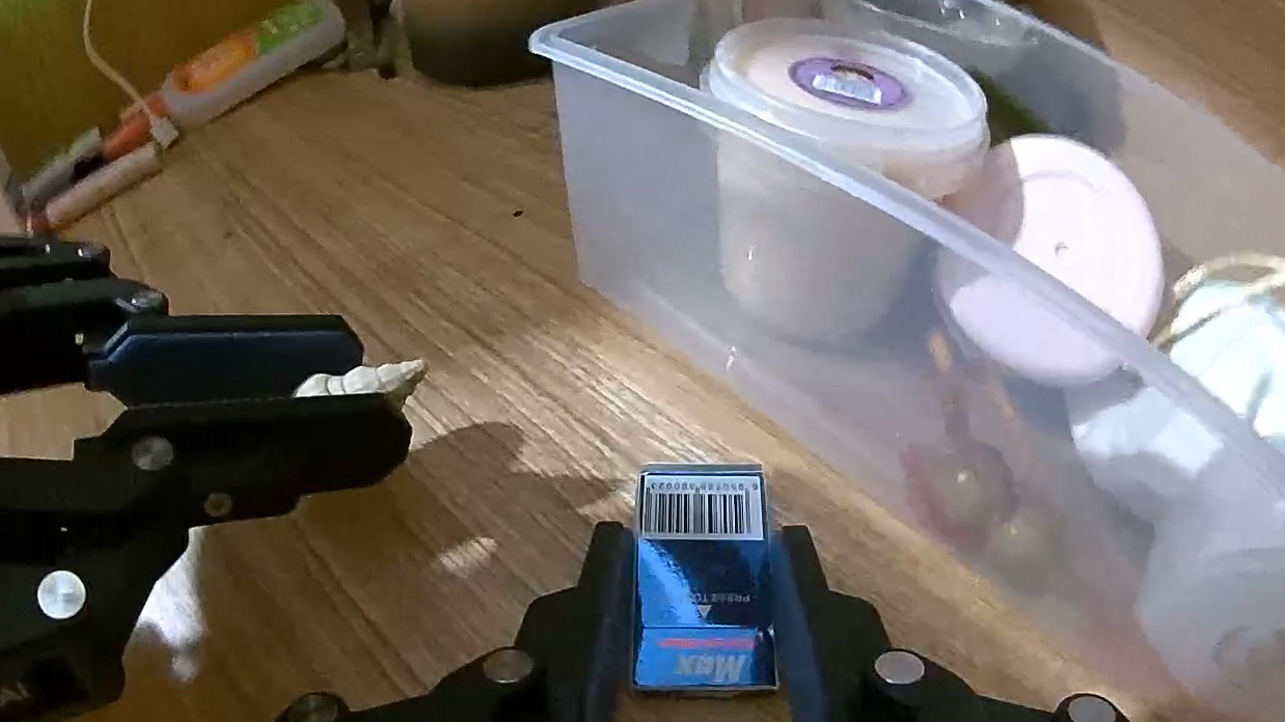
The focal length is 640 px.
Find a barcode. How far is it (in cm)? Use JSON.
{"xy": [703, 507], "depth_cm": 12.8}
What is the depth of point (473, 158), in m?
0.216
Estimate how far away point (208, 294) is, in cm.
16.7
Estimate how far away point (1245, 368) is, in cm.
10.3
